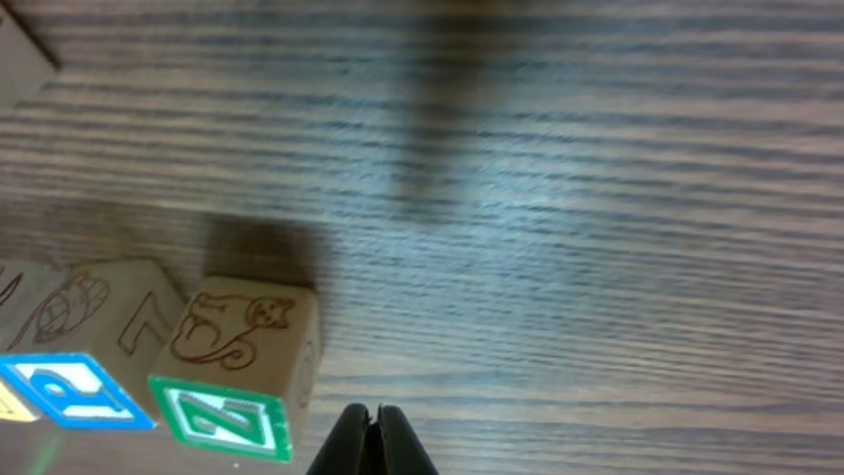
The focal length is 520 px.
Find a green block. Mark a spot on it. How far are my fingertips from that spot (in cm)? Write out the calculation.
Where the fingertips would meet: pixel (369, 433), depth ≈ 9.5 cm
Green block: pixel (224, 420), depth ≈ 11.3 cm
Ahead = object depth − fingertip depth = 11.3 − 9.5 = 1.8 cm
Right of the fingertips ≈ -3.2 cm
Down from the fingertips ≈ 0.4 cm
Total distance = √(ahead² + right² + down²) = √(1.8² + (-3.2)² + 0.4²) = 3.7 cm
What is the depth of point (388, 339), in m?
0.135
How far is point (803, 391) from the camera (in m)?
0.123
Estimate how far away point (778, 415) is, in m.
0.130
